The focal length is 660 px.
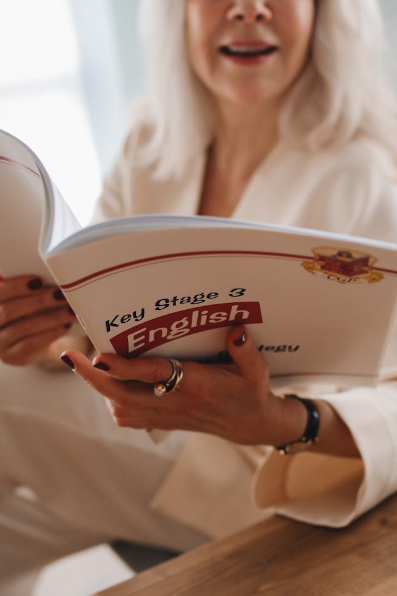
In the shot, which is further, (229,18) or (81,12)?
(81,12)

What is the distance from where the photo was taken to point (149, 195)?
48.7 inches

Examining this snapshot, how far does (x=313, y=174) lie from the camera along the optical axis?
1011mm

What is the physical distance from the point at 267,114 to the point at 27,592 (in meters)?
0.93

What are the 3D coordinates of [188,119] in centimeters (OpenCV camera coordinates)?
(-2, -32, 121)

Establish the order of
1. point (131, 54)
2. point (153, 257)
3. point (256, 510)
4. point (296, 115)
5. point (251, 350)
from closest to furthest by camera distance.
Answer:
point (153, 257)
point (251, 350)
point (256, 510)
point (296, 115)
point (131, 54)

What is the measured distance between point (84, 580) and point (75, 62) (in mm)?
2447

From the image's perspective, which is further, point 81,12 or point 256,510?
point 81,12

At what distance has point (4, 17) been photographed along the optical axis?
294 cm

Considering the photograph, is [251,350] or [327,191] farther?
[327,191]

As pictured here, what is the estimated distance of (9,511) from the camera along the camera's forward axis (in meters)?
1.09

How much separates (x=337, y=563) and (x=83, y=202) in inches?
119

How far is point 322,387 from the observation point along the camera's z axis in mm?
944

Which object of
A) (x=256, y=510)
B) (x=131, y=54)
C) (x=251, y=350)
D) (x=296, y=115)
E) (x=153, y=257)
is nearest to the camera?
(x=153, y=257)

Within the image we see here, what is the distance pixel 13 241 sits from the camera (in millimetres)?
722

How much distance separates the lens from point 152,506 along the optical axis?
0.97m

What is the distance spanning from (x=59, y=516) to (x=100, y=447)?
17 cm

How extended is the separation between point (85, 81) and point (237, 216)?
2467 mm

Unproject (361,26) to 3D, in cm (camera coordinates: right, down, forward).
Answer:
(26, -43, 106)

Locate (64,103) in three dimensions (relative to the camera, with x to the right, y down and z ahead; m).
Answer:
(-0.64, -0.92, 3.25)

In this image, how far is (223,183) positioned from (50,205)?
0.72m

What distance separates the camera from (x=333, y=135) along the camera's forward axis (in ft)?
3.46

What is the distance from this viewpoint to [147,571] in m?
0.64
